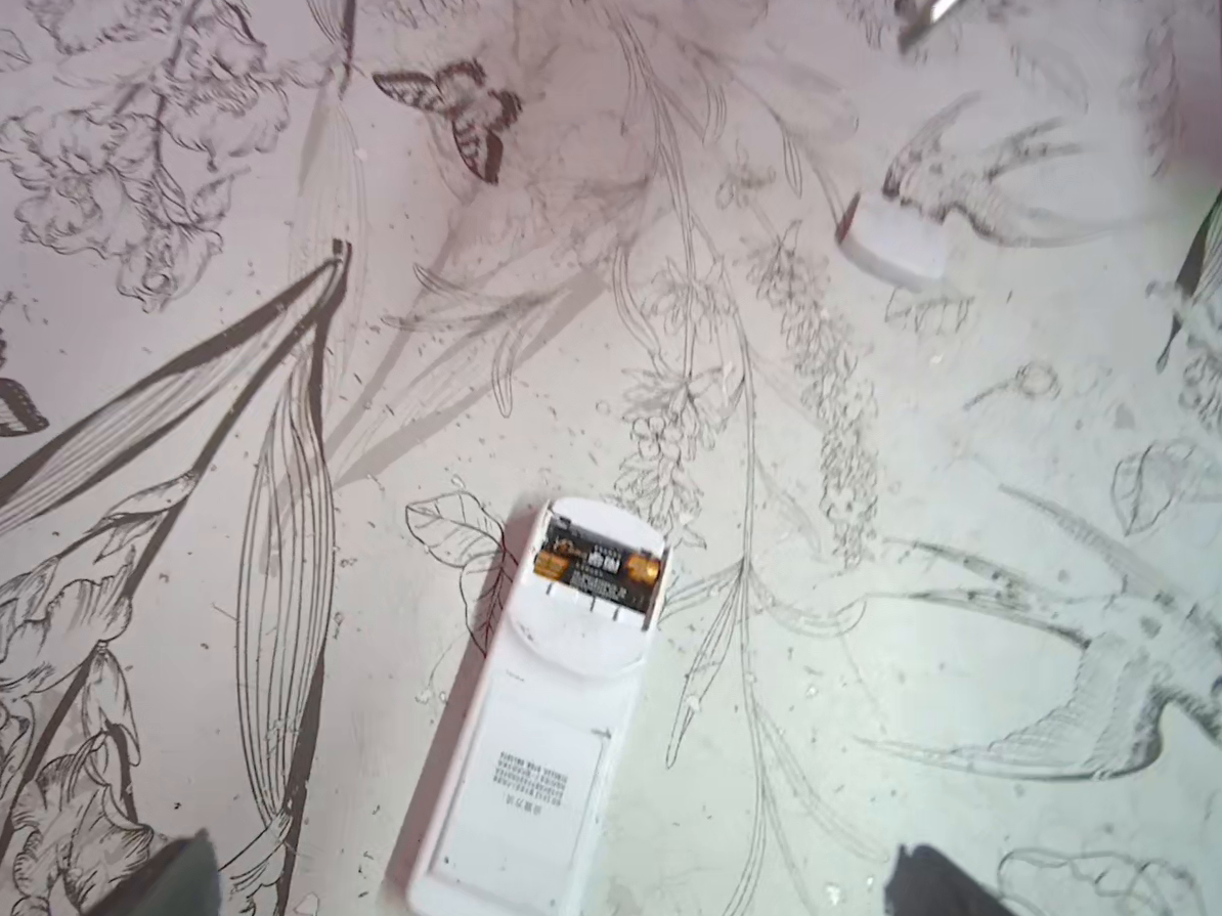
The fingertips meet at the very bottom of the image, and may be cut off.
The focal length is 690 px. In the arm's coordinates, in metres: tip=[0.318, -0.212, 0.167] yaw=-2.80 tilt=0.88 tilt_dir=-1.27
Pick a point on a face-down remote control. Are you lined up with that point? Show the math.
Face-down remote control: pixel (519, 796)
Going straight down, the gripper lands at: (521, 851)
Gap right in the image ≈ -0.001 m
Gap up in the image ≈ 0.015 m
Image right, in the arm's axes = (cos(yaw), sin(yaw)) = (cos(-2.80), sin(-2.80)) = (-0.942, -0.335)
Image up, in the arm's axes = (-sin(yaw), cos(yaw)) = (0.335, -0.942)
Move = gap right × image right + gap up × image up = -0.001 × (-0.942, -0.335) + 0.015 × (0.335, -0.942) = (0.006, -0.014) m
Target = tip + move = (0.318, -0.212) + (0.006, -0.014) = (0.324, -0.226) m
Distance to move = √(0.006² + (-0.014)²) = 0.015 m
Lined up (within 0.02 m)? 0.015 < 0.02, so yes
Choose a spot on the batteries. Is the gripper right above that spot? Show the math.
Batteries: pixel (599, 569)
Going straight down, the gripper lands at: (521, 851)
Gap right in the image ≈ 0.029 m
Gap up in the image ≈ 0.090 m
Image right, in the arm's axes = (cos(yaw), sin(yaw)) = (cos(-2.80), sin(-2.80)) = (-0.942, -0.335)
Image up, in the arm's axes = (-sin(yaw), cos(yaw)) = (0.335, -0.942)
Move = gap right × image right + gap up × image up = 0.029 × (-0.942, -0.335) + 0.090 × (0.335, -0.942) = (0.003, -0.094) m
Target = tip + move = (0.318, -0.212) + (0.003, -0.094) = (0.321, -0.306) m
Distance to move = √(0.003² + (-0.094)²) = 0.094 m
Lined up (within 0.02 m)? 0.094 ≥ 0.02, so no
